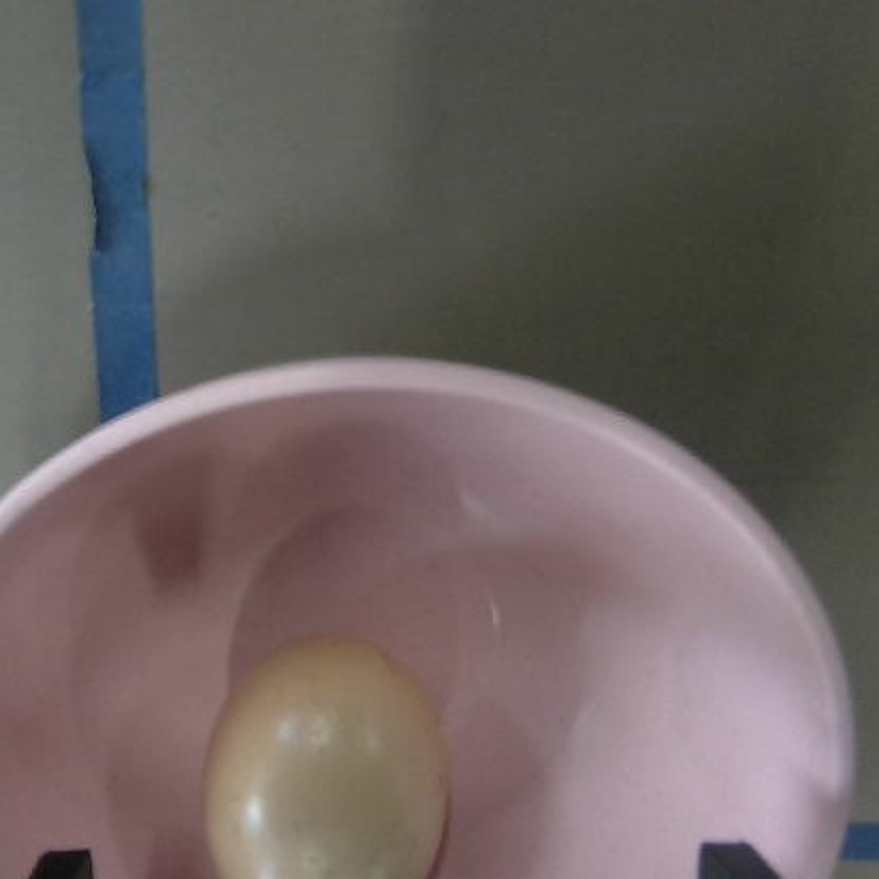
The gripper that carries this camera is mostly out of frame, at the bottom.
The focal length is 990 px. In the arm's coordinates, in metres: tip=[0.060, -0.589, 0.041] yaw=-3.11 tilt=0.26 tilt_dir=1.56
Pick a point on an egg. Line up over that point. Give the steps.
Egg: pixel (327, 762)
Spot straight below the gripper: (383, 826)
Error right in the image ≈ -0.010 m
Error up in the image ≈ 0.012 m
Image right, in the arm's axes = (cos(yaw), sin(yaw)) = (cos(-3.11), sin(-3.11)) = (-1.000, -0.032)
Image up, in the arm's axes = (-sin(yaw), cos(yaw)) = (0.032, -1.000)
Move = error right × image right + error up × image up = -0.010 × (-1.000, -0.032) + 0.012 × (0.032, -1.000) = (0.010, -0.012) m
New position = tip + move = (0.060, -0.589) + (0.010, -0.012) = (0.070, -0.601) m
Distance to move = √(0.010² + (-0.012)²) = 0.016 m
Lined up to begin with (within 0.02 m)? 0.016 < 0.02, so yes
